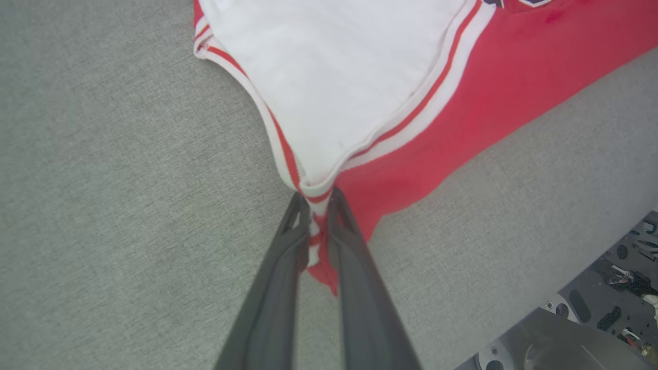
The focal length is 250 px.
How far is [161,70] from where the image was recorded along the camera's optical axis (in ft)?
0.52

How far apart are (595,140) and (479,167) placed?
0.351 feet

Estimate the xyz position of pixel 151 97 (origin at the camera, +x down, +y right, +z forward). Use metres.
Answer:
(-0.050, -0.115, 0.157)

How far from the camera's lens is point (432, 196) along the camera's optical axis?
0.17m

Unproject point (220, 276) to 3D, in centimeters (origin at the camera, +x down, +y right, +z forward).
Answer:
(6.1, -6.7, 15.1)

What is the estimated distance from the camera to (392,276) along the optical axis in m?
0.16

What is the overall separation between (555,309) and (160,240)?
0.61 meters

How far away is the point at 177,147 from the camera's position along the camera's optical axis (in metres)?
0.15

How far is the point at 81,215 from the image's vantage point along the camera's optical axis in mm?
147

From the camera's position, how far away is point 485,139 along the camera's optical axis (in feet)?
0.55

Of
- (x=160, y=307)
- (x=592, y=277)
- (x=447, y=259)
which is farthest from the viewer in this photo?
(x=592, y=277)

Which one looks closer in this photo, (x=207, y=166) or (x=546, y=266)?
(x=207, y=166)

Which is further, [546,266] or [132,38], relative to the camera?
[546,266]

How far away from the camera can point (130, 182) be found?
15.1 centimetres

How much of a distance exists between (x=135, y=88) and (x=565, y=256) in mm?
329

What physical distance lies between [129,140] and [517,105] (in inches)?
10.09

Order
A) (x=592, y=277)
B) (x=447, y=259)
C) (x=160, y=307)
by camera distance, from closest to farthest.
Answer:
(x=160, y=307)
(x=447, y=259)
(x=592, y=277)

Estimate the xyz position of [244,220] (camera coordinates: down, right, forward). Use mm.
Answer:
(27, -53, 154)

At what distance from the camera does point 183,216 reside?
151 millimetres

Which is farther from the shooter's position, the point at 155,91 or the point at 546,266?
the point at 546,266

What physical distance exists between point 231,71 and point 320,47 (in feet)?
0.18

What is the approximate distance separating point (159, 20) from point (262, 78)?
9.3cm

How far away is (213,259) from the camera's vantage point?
151mm
